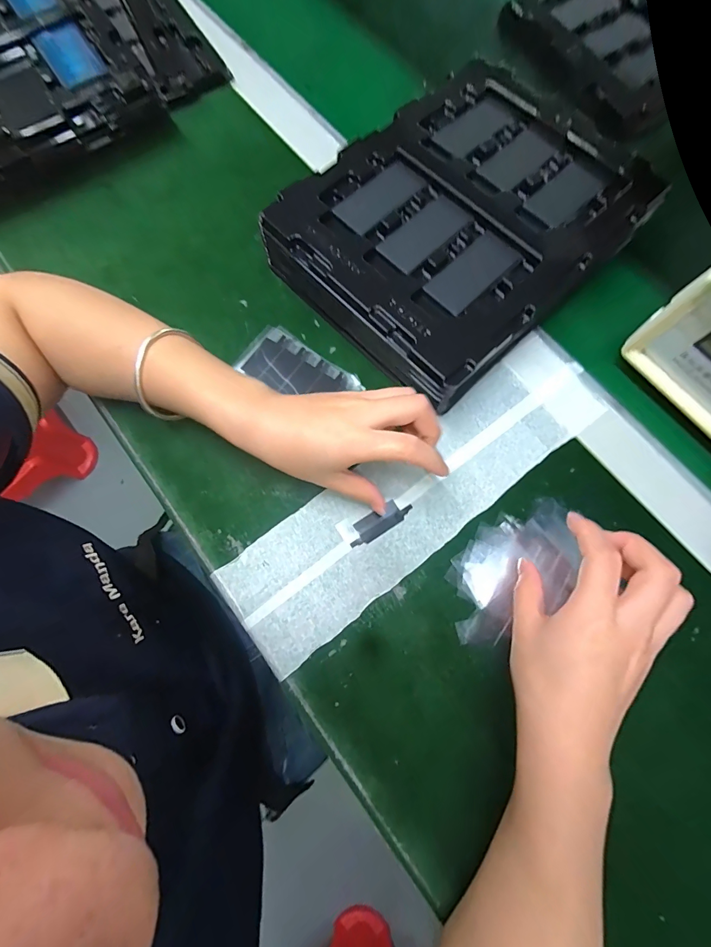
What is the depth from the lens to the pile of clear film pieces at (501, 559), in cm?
28.2
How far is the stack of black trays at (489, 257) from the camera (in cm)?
32.8
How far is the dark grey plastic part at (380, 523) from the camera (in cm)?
29.7
